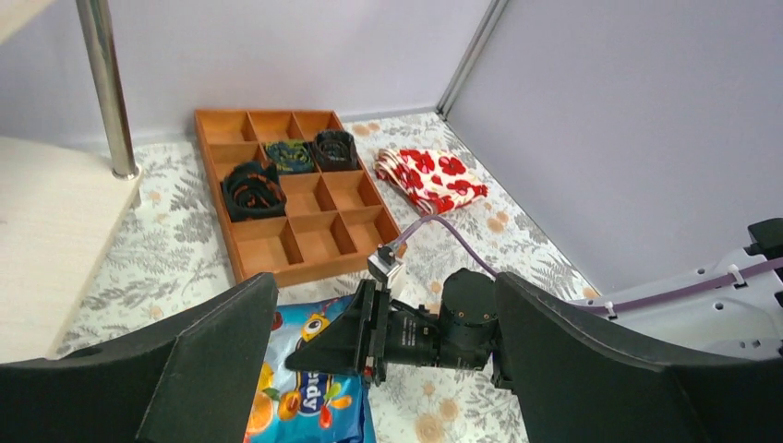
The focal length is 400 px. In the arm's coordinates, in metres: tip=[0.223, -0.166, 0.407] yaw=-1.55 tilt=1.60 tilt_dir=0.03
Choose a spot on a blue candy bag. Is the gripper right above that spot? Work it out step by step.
Blue candy bag: at (311, 405)
Where the gripper would land: below the image
Gap right in the image ≈ 0.025 m
Gap up in the image ≈ 0.044 m
Image right, in the arm's axes = (cos(yaw), sin(yaw)) = (cos(-1.55), sin(-1.55)) = (0.021, -1.000)
Image up, in the arm's axes = (-sin(yaw), cos(yaw)) = (1.000, 0.021)
Move = gap right * image right + gap up * image up = 0.025 * (0.021, -1.000) + 0.044 * (1.000, 0.021) = (0.045, -0.024) m
New position = tip + move = (0.223, -0.166) + (0.045, -0.024) = (0.268, -0.190) m
Length of the move = sqrt(0.045^2 + (-0.024)^2) = 0.051 m
Lined up (within 0.02 m)? 0.051 >= 0.02, so no
